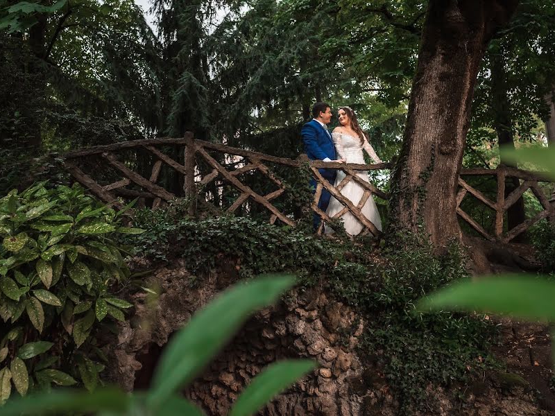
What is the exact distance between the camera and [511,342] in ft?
19.7

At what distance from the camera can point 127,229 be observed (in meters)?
3.75

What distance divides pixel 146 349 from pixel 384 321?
7.81 feet

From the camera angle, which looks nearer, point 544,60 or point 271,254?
point 271,254

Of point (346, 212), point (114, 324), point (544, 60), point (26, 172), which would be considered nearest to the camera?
point (114, 324)

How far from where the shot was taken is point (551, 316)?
0.75 ft

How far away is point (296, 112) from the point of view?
13.9 m

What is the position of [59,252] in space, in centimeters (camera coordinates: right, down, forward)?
(-124, 25, 323)

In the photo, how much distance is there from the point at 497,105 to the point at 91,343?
924cm

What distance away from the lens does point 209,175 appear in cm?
643

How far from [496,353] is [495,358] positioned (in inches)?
6.7

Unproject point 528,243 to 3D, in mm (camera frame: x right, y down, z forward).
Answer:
(3937, 550, 8939)

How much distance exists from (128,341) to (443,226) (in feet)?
12.3

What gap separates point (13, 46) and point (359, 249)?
5.91 meters

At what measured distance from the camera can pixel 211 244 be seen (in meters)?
5.37

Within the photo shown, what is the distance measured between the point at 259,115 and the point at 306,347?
822 centimetres

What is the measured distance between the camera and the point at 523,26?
28.9 feet

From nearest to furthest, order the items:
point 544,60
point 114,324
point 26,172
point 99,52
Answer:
point 114,324, point 26,172, point 544,60, point 99,52

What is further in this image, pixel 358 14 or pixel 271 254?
pixel 358 14

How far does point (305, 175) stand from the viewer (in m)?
6.99

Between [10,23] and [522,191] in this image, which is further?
[522,191]

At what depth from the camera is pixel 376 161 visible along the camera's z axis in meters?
7.99

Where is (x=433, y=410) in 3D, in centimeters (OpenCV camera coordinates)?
(146, 189, 531)
